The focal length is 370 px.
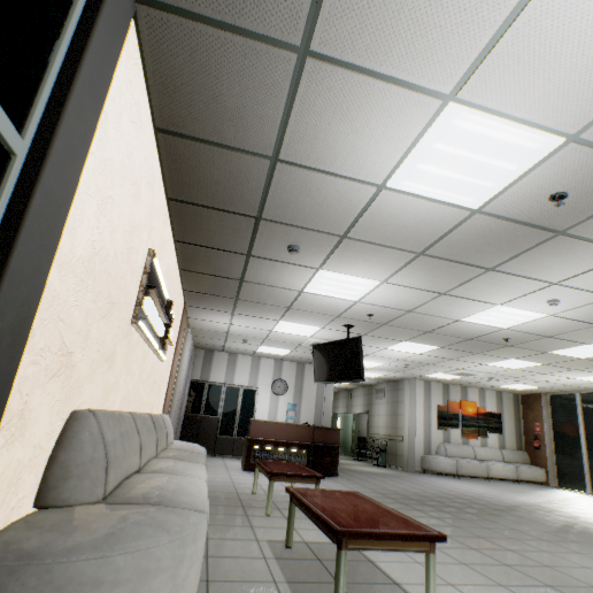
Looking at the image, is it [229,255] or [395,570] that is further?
[229,255]

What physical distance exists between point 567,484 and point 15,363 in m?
16.2

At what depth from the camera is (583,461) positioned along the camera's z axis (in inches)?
465

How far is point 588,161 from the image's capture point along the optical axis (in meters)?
2.85

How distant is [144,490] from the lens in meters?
2.34

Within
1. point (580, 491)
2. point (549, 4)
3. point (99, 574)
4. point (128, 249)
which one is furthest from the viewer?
point (580, 491)

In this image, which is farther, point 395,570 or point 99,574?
point 395,570

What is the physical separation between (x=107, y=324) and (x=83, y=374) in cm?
44

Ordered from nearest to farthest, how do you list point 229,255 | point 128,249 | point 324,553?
point 128,249 < point 324,553 < point 229,255

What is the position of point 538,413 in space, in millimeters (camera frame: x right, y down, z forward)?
(9225, 4474, 13692)

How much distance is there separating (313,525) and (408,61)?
4710mm

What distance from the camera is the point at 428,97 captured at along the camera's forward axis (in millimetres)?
2494

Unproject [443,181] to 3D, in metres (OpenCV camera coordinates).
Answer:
(1.28, -1.00, 3.24)

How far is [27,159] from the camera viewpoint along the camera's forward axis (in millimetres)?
1468

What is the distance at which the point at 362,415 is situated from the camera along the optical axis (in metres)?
18.9

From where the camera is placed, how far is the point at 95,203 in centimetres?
211

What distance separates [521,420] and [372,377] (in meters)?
6.15

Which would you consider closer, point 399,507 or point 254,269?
point 254,269

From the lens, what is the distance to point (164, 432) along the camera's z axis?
5157 mm

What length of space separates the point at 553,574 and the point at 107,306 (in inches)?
188

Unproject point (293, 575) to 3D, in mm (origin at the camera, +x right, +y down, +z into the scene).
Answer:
(-22, 2224, 2822)

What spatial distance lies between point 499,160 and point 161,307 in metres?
3.52

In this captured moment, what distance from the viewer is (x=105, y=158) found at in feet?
7.03
